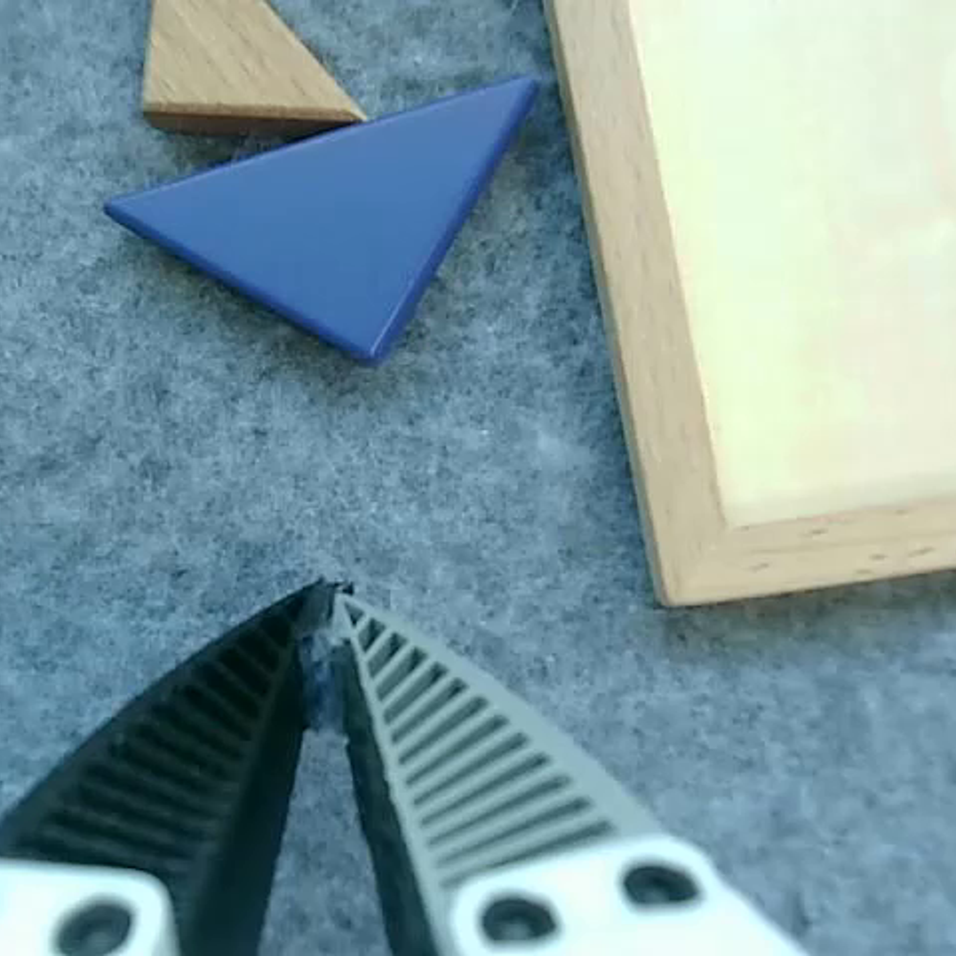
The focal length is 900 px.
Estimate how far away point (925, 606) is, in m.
0.124
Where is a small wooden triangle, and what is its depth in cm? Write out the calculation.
Position in the image: (228, 68)
Opposite edges: (146, 67), (323, 67)
Size in the image = 323 - 146 = 177 px
Physical size ≈ 2.6 cm
Depth = focal length · physical size / size in the image = 900 · 2.6 / 177 = 13.2 cm
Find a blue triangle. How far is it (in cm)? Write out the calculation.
Position in the image: (333, 228)
Opposite edges: (318, 138), (383, 357)
Size in the image = √((383 - 318)² + (357 - 138)²) = 228 px
Physical size ≈ 3.3 cm
Depth = focal length · physical size / size in the image = 900 · 3.3 / 228 = 13.0 cm
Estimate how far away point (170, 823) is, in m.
0.088
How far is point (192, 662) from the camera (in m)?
0.109
